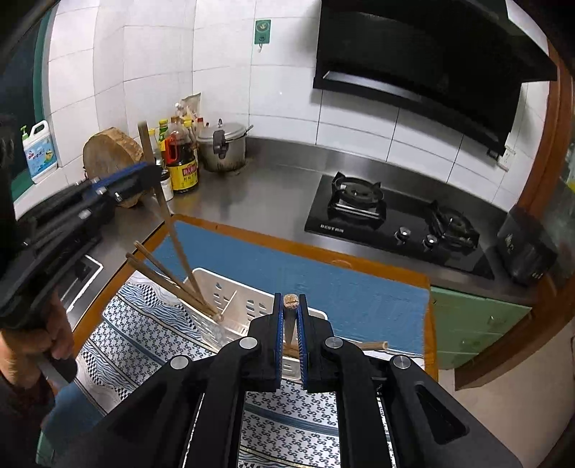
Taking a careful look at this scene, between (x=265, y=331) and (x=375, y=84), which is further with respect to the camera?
(x=375, y=84)

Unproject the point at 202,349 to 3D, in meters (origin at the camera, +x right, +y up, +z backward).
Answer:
(-0.150, -0.184, -0.344)

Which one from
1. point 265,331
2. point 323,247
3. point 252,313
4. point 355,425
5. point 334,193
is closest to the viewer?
point 355,425

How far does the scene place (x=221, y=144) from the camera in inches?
27.61

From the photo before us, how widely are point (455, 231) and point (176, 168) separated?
1.060 m

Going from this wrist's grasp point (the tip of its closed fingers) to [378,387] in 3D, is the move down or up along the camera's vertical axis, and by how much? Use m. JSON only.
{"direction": "down", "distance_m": 0.017}

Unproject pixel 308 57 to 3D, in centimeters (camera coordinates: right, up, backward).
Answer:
(9.0, 76.4, -65.7)

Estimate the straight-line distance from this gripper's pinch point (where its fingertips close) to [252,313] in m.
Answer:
0.208

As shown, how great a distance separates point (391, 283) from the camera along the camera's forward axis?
451mm

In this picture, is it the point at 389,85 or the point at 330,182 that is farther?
the point at 330,182

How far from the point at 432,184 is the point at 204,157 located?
102.2 cm

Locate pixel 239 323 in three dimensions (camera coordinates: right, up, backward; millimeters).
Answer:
(-77, -128, -340)

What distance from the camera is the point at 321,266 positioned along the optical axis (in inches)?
19.19

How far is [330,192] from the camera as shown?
2.726 ft

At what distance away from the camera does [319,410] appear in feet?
0.910

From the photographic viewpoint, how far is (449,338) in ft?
2.317

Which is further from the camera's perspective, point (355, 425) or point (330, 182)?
point (330, 182)

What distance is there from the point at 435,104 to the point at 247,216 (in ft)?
2.775

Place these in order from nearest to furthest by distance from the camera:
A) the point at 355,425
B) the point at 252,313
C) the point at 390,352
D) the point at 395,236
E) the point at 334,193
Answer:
1. the point at 355,425
2. the point at 252,313
3. the point at 390,352
4. the point at 395,236
5. the point at 334,193

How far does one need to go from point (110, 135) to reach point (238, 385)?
31.89 inches

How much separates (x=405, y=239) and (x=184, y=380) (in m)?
0.712

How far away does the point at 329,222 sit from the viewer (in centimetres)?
68.6

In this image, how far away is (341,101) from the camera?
75.6cm

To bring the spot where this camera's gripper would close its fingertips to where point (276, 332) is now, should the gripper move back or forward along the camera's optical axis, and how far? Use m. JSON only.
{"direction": "back", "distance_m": 0.037}

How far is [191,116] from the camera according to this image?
845mm

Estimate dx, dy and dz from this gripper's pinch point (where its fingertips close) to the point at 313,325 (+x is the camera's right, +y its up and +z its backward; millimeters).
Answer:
(11, 0, 33)

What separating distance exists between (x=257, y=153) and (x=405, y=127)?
0.690 meters
